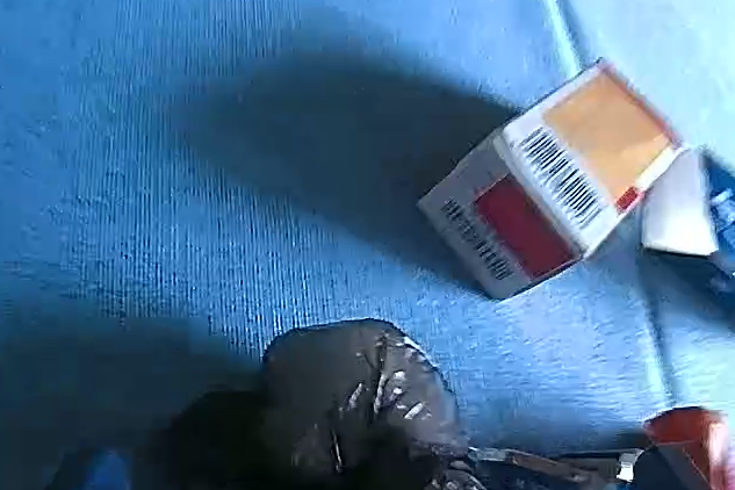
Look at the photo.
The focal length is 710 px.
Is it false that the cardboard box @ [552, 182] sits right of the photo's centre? no
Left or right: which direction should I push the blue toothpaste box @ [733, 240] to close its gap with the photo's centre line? left
